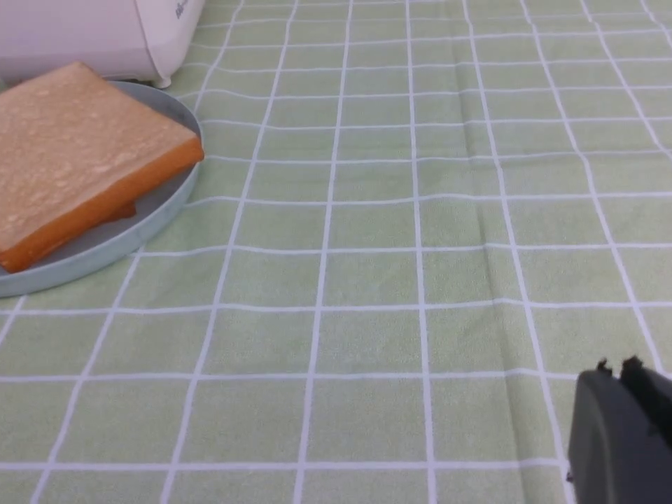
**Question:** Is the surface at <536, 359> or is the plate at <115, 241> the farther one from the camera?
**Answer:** The plate at <115, 241>

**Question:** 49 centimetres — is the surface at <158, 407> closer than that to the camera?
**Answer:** Yes

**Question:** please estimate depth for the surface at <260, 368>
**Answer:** Approximately 0.273 metres

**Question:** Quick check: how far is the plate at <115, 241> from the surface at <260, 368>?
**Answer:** Approximately 0.103 metres

